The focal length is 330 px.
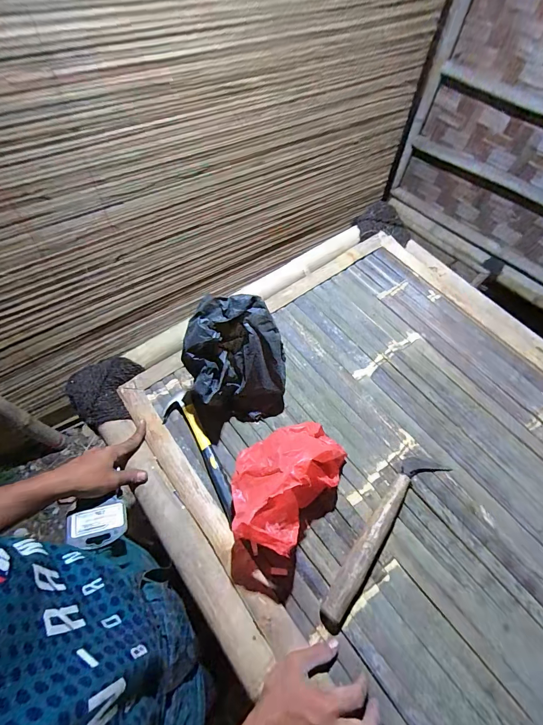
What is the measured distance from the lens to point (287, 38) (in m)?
0.969

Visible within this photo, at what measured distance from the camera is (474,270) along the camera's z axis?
1.700m

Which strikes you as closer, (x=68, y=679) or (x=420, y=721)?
(x=68, y=679)

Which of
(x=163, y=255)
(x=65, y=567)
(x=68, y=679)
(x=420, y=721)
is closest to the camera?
(x=68, y=679)

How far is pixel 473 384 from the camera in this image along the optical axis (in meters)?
0.710

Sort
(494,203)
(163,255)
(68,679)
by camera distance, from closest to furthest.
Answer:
(68,679)
(163,255)
(494,203)

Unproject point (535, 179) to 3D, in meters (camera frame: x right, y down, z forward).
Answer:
(1.167, -0.810, 1.442)

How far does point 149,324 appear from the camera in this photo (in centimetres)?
135.6

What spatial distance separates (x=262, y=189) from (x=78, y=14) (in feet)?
2.217

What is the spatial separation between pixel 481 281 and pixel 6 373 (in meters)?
2.138

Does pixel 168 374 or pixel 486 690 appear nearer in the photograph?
pixel 486 690

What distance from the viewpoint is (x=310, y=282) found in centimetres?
83.9

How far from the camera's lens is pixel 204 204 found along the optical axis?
1127 mm

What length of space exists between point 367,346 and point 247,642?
1.897 ft

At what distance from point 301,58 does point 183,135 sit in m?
0.483

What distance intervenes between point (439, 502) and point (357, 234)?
686 mm

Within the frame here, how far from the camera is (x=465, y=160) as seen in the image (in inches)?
61.10

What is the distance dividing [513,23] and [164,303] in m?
1.649

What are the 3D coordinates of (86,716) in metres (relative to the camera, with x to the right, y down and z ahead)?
(-0.129, 0.247, 0.228)

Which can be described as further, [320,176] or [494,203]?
[494,203]

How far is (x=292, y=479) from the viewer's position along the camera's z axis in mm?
458

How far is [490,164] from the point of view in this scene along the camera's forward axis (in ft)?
4.955

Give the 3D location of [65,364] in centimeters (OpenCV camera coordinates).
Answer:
(-76.4, 0.9, 121.1)
